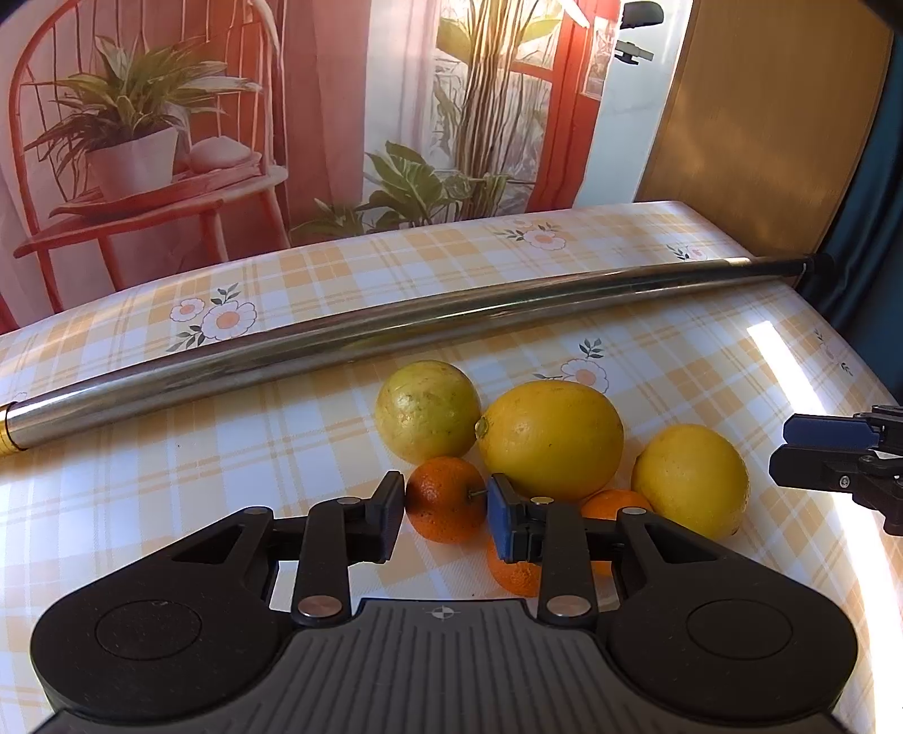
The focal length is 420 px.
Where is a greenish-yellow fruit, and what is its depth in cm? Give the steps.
Location: (428, 406)
Endpoints: (375, 420), (478, 401)
Span in the image = sqrt((478 - 375)^2 + (420 - 401)^2) = 105 px
Physical span: about 4.6 cm
Distance from the camera = focal length * physical span / span in the image = 420 * 4.6 / 105 = 18.4 cm
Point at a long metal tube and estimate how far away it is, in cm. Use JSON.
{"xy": [258, 358], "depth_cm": 20.1}
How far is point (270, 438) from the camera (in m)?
0.195
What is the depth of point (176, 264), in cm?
53.1
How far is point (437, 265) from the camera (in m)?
0.311
